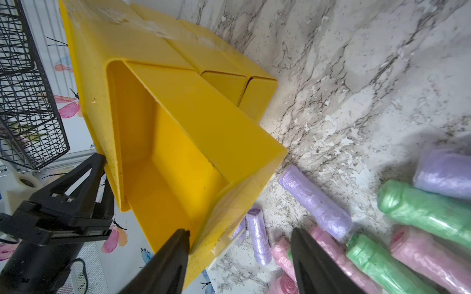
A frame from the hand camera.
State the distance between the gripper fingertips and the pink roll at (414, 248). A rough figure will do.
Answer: 20cm
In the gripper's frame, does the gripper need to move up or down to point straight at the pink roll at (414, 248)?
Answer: Down
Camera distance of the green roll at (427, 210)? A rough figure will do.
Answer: 16cm
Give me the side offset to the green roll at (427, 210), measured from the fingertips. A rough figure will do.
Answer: Right 18cm
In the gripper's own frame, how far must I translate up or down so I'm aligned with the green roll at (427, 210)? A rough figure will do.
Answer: Down 3cm
